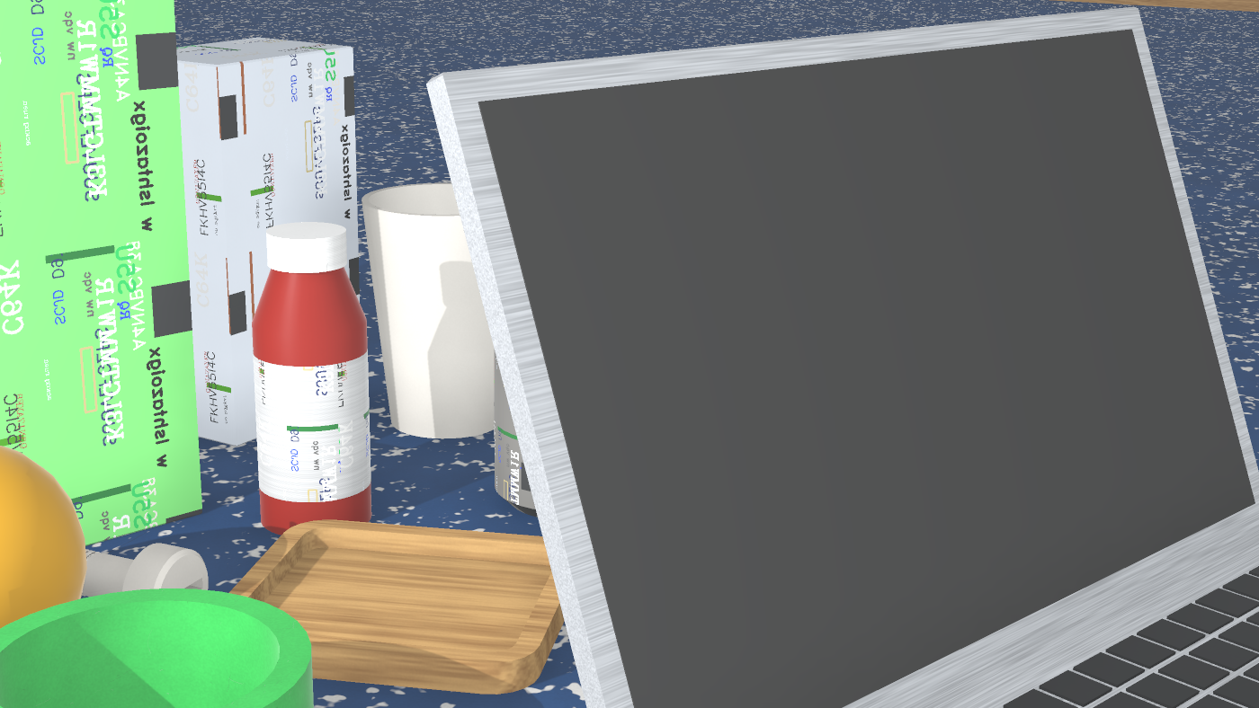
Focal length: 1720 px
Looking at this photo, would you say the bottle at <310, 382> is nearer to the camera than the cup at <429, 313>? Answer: Yes.
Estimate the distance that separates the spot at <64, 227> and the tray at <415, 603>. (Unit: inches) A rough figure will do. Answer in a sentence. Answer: The spot at <64, 227> and the tray at <415, 603> sit about 7 inches from each other.
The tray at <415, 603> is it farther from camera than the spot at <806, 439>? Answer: Yes.
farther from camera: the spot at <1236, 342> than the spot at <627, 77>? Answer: Yes.
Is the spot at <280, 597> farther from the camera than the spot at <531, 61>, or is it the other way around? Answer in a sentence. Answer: Depth comparison of the spot at <280, 597> and the spot at <531, 61>: the farther is the spot at <531, 61>.
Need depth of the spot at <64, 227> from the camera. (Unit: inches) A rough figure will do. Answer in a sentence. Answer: The spot at <64, 227> appears at a camera distance of 24 inches.
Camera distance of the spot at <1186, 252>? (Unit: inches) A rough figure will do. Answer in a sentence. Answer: The depth at the spot at <1186, 252> is 26 inches.
